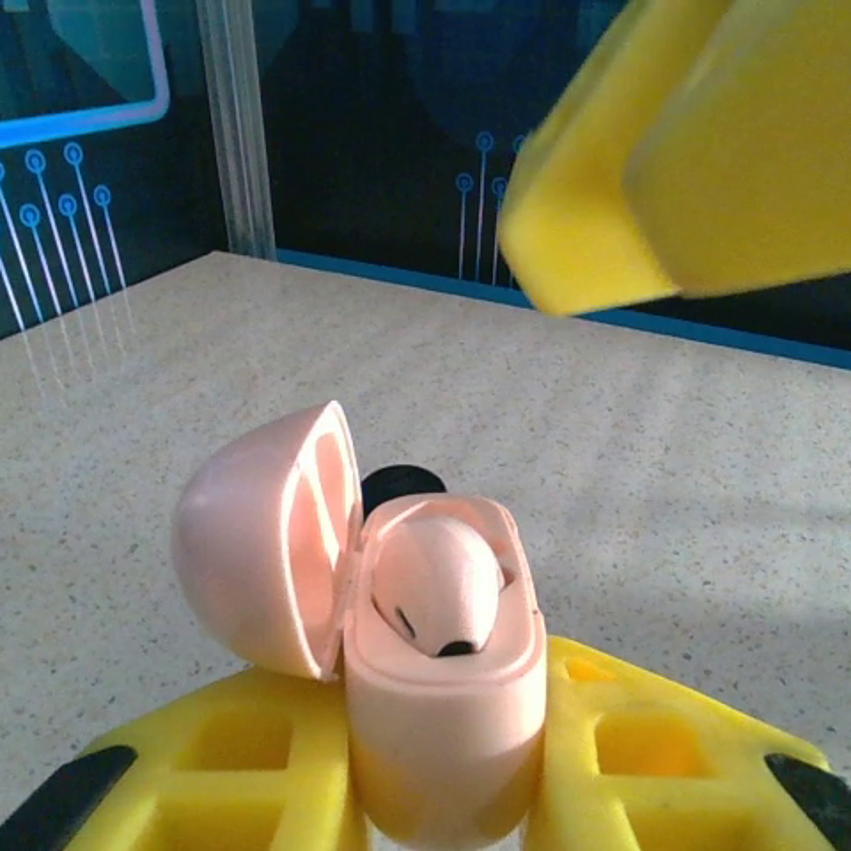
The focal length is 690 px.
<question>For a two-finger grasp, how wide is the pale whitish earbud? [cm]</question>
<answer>1.4</answer>
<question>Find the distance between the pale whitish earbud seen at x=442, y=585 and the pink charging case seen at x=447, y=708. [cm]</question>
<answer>1.1</answer>
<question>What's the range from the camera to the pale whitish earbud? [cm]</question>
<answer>6.6</answer>
